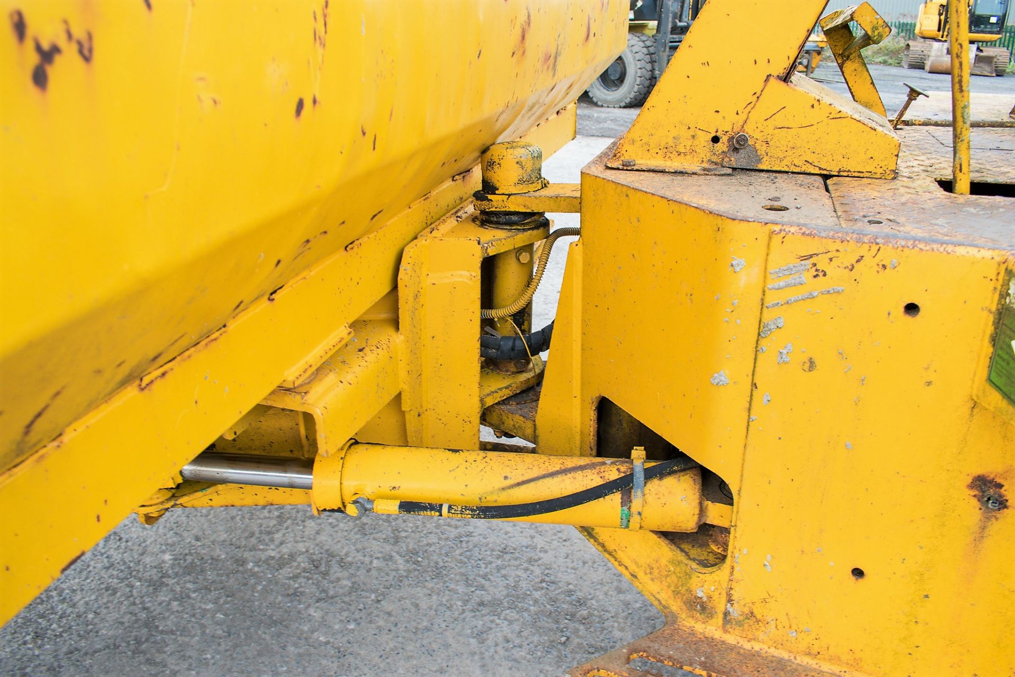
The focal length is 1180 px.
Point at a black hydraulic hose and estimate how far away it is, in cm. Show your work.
Position in the image: (548, 501)
Edge pixels: (400, 512), (697, 465)
Span in the image = √((697 - 400)² + (512 - 465)²) = 301 px
True span ≈ 36.9 cm
Distance = focal length · true span / span in the image = 1180 · 36.9 / 301 = 144.7 cm
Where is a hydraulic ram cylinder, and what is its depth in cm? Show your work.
Position in the image: (513, 486)
Edge pixels: (315, 477), (701, 501)
Span in the image = √((701 - 315)² + (501 - 477)²) = 387 px
True span ≈ 48.5 cm
Distance = focal length · true span / span in the image = 1180 · 48.5 / 387 = 147.9 cm
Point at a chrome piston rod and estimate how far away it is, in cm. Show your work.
Position in the image: (251, 470)
Edge pixels: (184, 467), (312, 473)
Span in the image = √((312 - 184)² + (473 - 467)²) = 128 px
True span ≈ 16.2 cm
Distance = focal length · true span / span in the image = 1180 · 16.2 / 128 = 149.3 cm
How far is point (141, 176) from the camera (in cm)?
93.1
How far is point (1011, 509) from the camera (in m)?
1.245
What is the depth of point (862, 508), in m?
1.298
